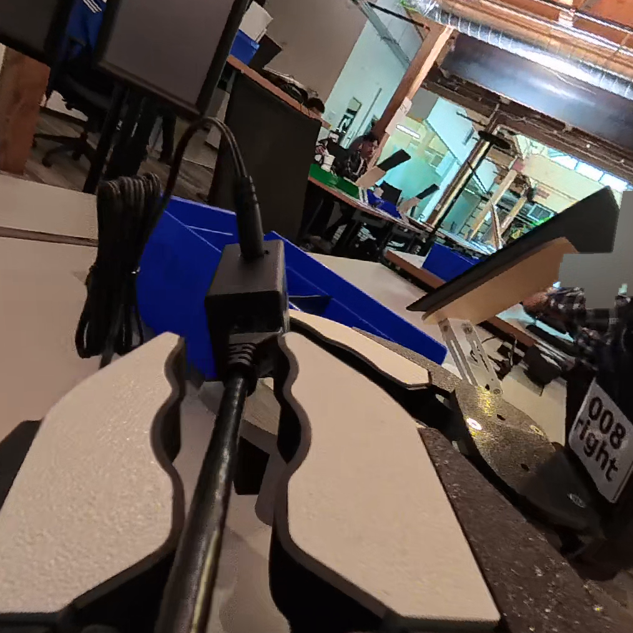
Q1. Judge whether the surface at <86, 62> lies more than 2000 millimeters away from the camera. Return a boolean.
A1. True

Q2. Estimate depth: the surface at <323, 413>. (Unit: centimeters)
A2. 9.8 centimeters

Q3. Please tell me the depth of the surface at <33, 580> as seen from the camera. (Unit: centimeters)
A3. 5.7 centimeters

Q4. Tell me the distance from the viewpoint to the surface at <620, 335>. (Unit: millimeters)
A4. 201 millimeters

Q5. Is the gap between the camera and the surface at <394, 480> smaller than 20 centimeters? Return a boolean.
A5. True

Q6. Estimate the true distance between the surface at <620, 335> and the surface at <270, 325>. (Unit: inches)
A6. 5.1 inches

